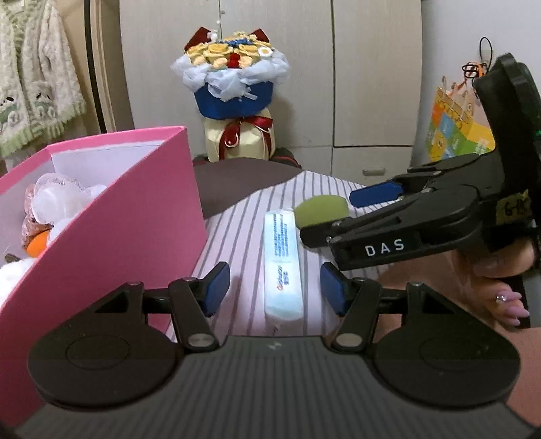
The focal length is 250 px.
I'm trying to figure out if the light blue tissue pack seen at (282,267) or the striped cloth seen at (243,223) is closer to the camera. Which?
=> the light blue tissue pack
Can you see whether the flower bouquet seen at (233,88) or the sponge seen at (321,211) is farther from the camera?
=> the flower bouquet
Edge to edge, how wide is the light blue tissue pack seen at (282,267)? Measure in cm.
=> 2.1 centimeters
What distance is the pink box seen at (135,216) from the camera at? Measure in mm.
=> 122 millimeters
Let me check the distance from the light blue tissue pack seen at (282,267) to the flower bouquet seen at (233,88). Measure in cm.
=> 45.7 centimeters
